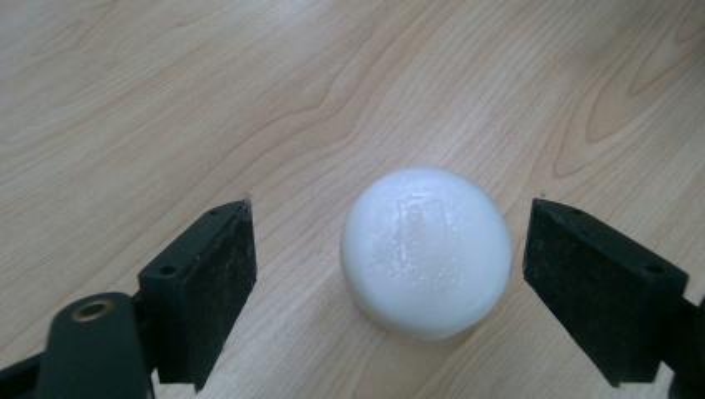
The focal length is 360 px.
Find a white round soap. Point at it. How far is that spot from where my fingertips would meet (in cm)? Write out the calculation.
Where the fingertips would meet: at (383, 223), depth ≈ 11.4 cm
White round soap: at (426, 251), depth ≈ 12.9 cm
Ahead = object depth − fingertip depth = 12.9 − 11.4 = 1.5 cm
Right of the fingertips ≈ 1.7 cm
Down from the fingertips ≈ 1.1 cm
Distance = √(ahead² + right² + down²) = √(1.5² + 1.7² + 1.1²) = 2.5 cm
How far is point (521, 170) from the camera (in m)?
0.18
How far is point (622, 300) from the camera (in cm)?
6.7
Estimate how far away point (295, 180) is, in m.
0.18
